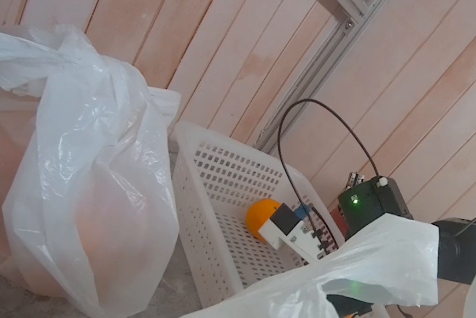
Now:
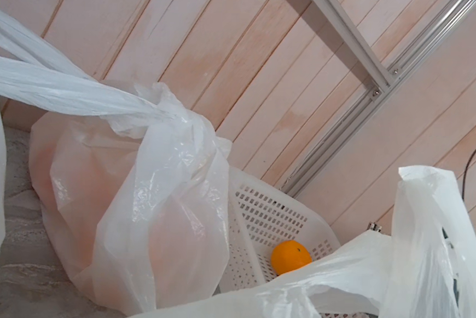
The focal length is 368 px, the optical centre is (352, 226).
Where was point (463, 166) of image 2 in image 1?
[450, 101]
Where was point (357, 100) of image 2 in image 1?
[328, 35]
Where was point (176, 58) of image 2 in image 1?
out of view
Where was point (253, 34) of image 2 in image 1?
out of view
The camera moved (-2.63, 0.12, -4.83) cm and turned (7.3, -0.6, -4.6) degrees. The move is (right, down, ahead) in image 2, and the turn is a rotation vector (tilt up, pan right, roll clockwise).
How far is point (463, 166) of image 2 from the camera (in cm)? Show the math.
Same point in image 1: (450, 101)
Lens distortion: small, but non-square pixels can throw off triangulation
Depth ≈ 77.0 cm
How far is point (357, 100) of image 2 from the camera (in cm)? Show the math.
Same point in image 1: (328, 35)
Lens distortion: small, but non-square pixels can throw off triangulation
Depth ≈ 84.0 cm
